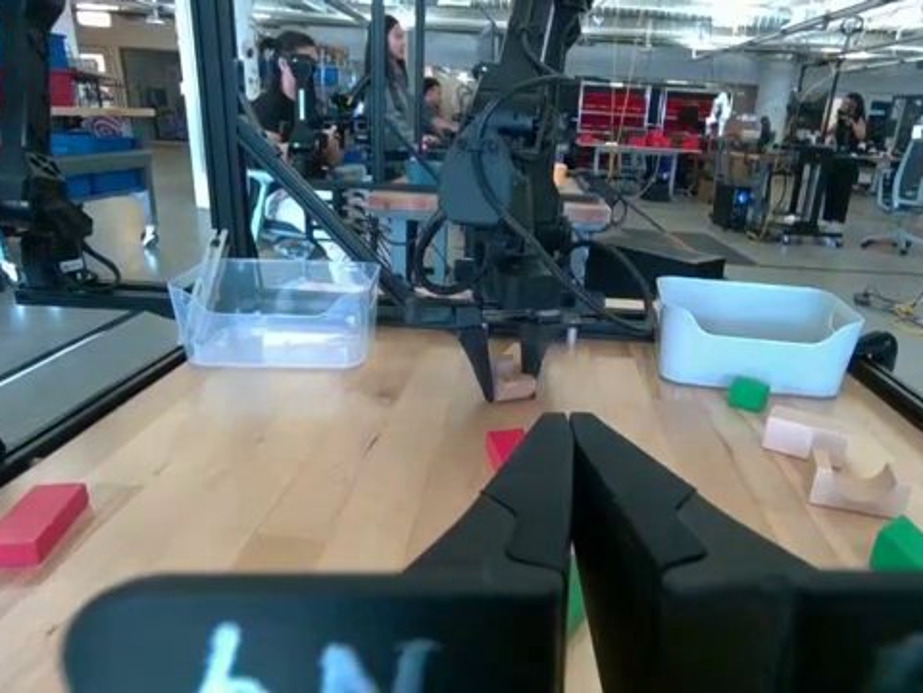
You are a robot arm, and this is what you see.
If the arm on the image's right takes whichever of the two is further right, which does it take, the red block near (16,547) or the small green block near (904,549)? the small green block
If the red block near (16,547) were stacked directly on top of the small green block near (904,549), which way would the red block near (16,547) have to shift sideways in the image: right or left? right
